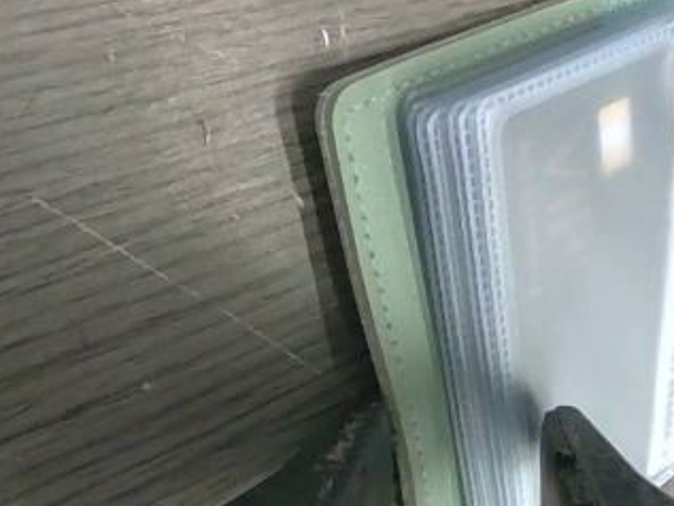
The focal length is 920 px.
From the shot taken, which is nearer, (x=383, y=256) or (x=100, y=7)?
(x=100, y=7)

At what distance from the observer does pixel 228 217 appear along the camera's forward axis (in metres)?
0.127

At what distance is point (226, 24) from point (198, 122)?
0.013 metres

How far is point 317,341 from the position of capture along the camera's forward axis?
0.141m

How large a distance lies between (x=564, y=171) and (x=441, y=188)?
0.072 feet

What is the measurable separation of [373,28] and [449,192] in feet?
0.083

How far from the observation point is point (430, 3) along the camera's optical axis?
5.34 inches

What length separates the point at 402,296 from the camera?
5.51 inches

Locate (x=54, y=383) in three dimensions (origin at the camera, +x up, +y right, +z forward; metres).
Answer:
(-0.017, -0.035, 0.121)

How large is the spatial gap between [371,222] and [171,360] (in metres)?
0.034

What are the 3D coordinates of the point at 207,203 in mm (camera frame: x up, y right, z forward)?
(6, -16, 125)

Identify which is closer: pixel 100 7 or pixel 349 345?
pixel 100 7

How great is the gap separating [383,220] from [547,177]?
0.086 feet

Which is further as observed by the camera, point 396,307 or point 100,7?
point 396,307

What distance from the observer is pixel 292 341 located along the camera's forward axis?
138 millimetres

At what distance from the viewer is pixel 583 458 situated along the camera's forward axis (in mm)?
106

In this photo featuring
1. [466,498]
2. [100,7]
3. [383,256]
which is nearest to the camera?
[100,7]

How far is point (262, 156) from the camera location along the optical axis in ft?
0.420

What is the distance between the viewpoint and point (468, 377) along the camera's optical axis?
146 mm

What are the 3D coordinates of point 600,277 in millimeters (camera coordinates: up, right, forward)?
(-4, 45, 152)

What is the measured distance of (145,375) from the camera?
0.417 feet

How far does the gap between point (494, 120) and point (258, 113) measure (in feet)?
0.106

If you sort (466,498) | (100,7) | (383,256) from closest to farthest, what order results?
(100,7), (383,256), (466,498)
